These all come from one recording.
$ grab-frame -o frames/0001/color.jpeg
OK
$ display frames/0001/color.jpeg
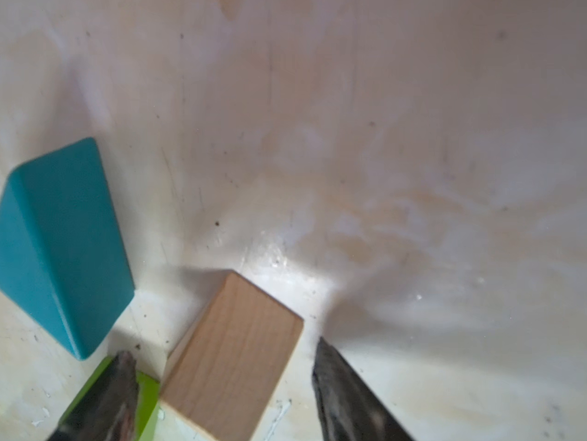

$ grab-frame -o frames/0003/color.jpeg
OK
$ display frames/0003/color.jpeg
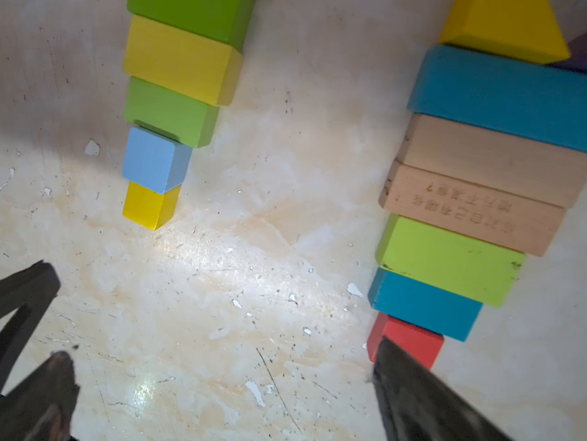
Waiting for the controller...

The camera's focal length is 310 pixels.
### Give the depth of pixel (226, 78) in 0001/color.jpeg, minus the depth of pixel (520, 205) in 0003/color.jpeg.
-4.1in.

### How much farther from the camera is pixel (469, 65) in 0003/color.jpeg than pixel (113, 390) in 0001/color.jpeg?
3.5in.

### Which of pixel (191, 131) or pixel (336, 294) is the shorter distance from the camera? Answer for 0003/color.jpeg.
Pixel (191, 131).

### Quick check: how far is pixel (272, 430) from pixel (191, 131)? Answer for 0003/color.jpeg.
8.4in.

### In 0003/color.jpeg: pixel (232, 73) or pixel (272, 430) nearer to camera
Pixel (232, 73).

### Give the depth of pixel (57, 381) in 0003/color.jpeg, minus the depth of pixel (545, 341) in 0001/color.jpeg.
-0.9in.

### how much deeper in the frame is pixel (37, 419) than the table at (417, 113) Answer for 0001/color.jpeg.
3.6in.

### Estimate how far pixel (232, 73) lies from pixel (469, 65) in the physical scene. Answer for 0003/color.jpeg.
4.5in.

